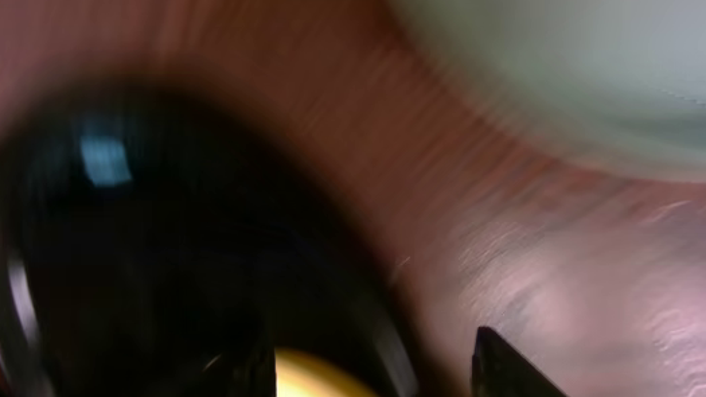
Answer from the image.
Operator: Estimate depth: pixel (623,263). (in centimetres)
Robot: about 15.1 centimetres
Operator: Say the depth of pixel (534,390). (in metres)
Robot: about 0.065 metres
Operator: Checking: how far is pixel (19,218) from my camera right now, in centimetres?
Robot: about 30.0 centimetres
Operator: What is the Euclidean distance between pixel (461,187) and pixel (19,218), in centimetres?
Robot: about 29.9 centimetres
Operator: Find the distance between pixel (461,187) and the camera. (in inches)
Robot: about 6.6 inches
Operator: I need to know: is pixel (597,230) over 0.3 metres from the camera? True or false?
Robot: false
